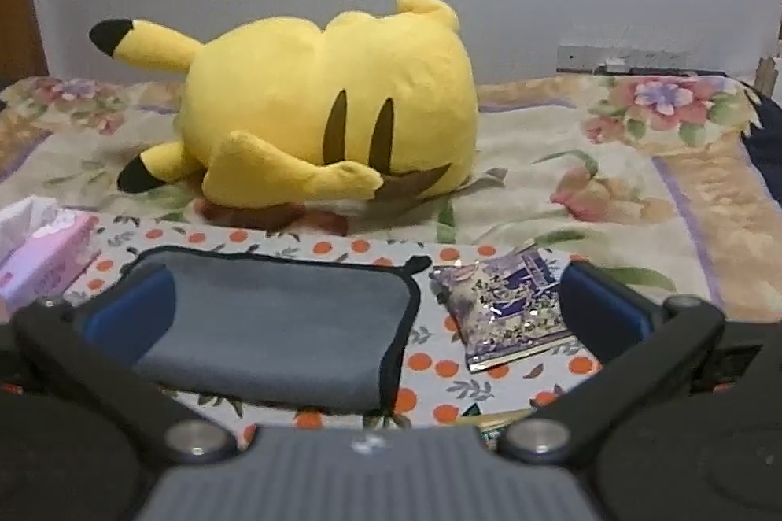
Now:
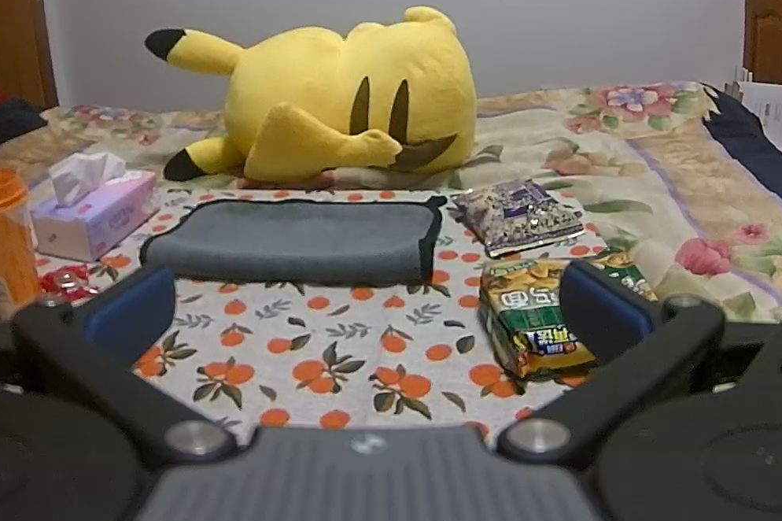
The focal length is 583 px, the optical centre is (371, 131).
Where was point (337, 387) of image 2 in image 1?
out of view
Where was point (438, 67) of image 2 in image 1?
[431, 83]
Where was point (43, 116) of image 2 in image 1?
[2, 96]
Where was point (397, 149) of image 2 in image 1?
[377, 183]
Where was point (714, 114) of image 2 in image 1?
[755, 128]
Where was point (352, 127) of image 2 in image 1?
[325, 152]
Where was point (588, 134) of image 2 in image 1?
[609, 145]
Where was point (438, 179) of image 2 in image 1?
[427, 210]
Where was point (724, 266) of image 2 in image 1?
hidden
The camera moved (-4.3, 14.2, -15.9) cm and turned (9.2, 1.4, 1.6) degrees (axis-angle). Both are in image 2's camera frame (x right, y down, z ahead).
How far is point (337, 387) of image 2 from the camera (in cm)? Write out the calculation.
In image 1: out of view, so can't triangulate
Depth by eye ≈ 40.1 cm
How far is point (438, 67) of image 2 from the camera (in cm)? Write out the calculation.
In image 1: (431, 83)
Lens distortion: small
Without the rotation = (431, 83) rotated by (-9.2, -1.4, -1.6) degrees = (417, 175)
Parallax in y = 175 − 67 = 108 px
Pixels from centre = 175 − 131 = 44 px
Depth = (focal length × move down − pixels from centre × move ahead) / parallax = (583 × 14.2 − 44 × (-15.9)) / 108 = (8278.6 − (-699.6)) / 108 = 8978.2 / 108 = 83.1 cm
